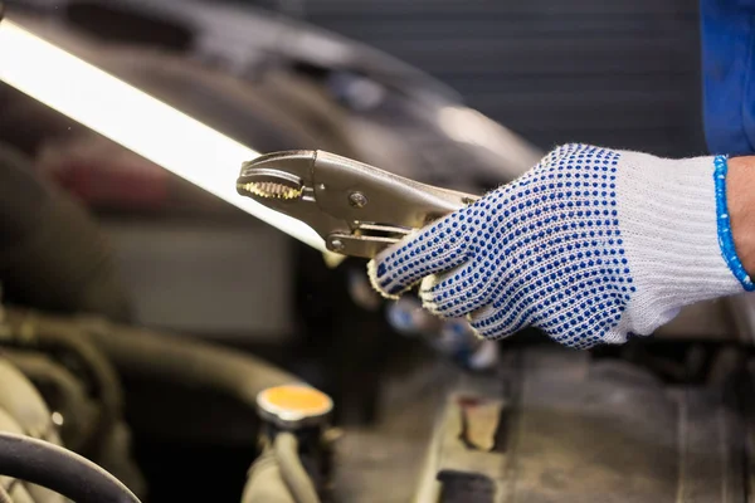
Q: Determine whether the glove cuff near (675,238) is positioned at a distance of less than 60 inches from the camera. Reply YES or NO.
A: YES
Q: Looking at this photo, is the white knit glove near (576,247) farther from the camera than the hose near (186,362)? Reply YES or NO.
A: NO
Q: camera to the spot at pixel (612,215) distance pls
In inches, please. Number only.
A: 31.2
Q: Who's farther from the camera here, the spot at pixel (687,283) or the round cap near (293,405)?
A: round cap near (293,405)
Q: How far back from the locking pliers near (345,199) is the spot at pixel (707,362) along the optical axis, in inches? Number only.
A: 7.9
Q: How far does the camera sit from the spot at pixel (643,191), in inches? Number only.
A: 31.4
